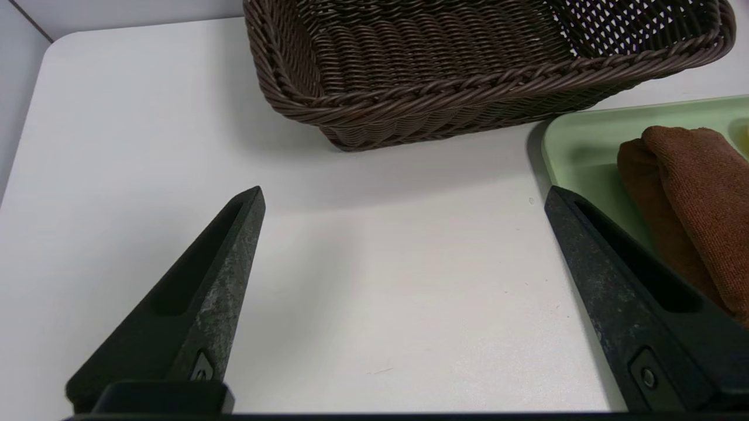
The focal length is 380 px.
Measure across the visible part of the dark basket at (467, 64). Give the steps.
Actual size: about 25.8 cm
Edge pixels: (257, 76), (667, 76)
Size in the image = 667 - 257 = 410 px
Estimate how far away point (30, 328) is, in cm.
25.8
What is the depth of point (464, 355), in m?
0.250
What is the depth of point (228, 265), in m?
0.089
